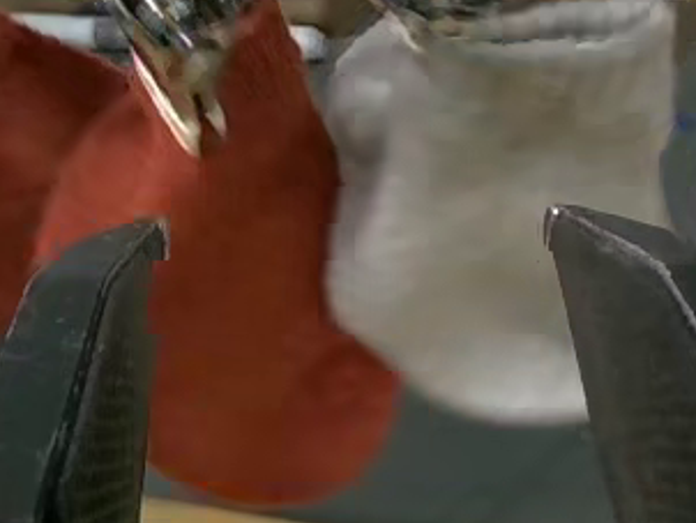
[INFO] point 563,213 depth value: 10.6 cm
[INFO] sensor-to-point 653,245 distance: 8.7 cm
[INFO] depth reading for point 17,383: 6.9 cm
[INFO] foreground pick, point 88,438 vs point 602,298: Point 88,438
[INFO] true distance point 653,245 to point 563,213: 2.0 cm
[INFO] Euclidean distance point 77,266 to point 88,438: 2.0 cm
